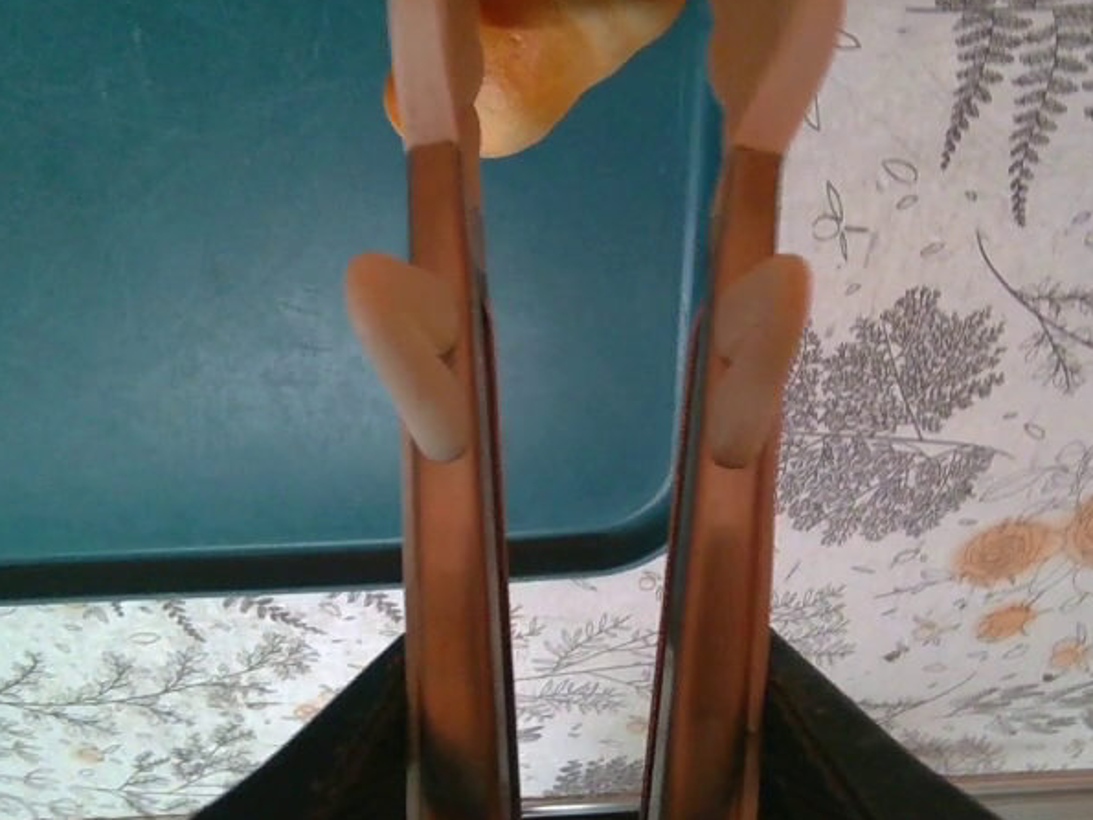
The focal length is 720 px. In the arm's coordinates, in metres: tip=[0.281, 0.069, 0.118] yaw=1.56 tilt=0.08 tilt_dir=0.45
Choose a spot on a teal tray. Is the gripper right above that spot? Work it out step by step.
Teal tray: pixel (190, 149)
Where the gripper would land: (564, 338)
Offset right in the picture: about -0.082 m
Offset up in the picture: about 0.049 m
Picture right, in the arm's axes = (cos(yaw), sin(yaw)) = (cos(1.56), sin(1.56)) = (0.011, 1.000)
Picture up, in the arm's axes = (-sin(yaw), cos(yaw)) = (-1.000, 0.011)
Move = offset right * picture right + offset up * picture up = -0.082 * (0.011, 1.000) + 0.049 * (-1.000, 0.011) = (-0.050, -0.081) m
Target = tip + move = (0.281, 0.069) + (-0.050, -0.081) = (0.231, -0.012) m
Length of the move = sqrt((-0.050)^2 + (-0.081)^2) = 0.095 m
Lined up (within 0.02 m)? 0.095 >= 0.02, so no
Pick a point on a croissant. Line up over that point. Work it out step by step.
Croissant: pixel (557, 34)
Where the gripper would land: (564, 338)
Offset right in the picture: about 0.000 m
Offset up in the picture: about 0.071 m
Picture right, in the arm's axes = (cos(yaw), sin(yaw)) = (cos(1.56), sin(1.56)) = (0.011, 1.000)
Picture up, in the arm's axes = (-sin(yaw), cos(yaw)) = (-1.000, 0.011)
Move = offset right * picture right + offset up * picture up = 0.000 * (0.011, 1.000) + 0.071 * (-1.000, 0.011) = (-0.071, 0.001) m
Target = tip + move = (0.281, 0.069) + (-0.071, 0.001) = (0.210, 0.070) m
Length of the move = sqrt((-0.071)^2 + 0.001^2) = 0.071 m
Lined up before the move (within 0.02 m)? 0.071 >= 0.02, so no
